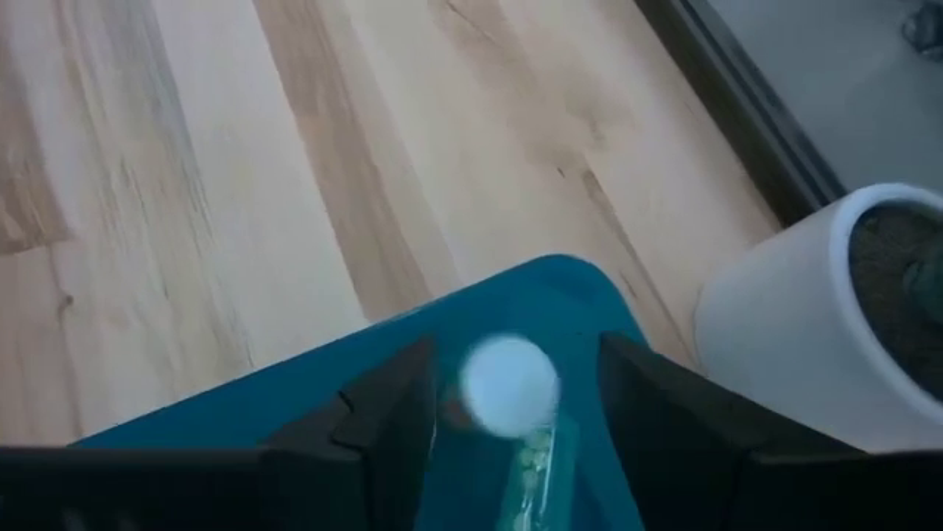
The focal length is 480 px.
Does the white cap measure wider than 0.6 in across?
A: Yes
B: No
A
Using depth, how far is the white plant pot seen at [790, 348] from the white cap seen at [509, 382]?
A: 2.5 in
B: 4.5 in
B
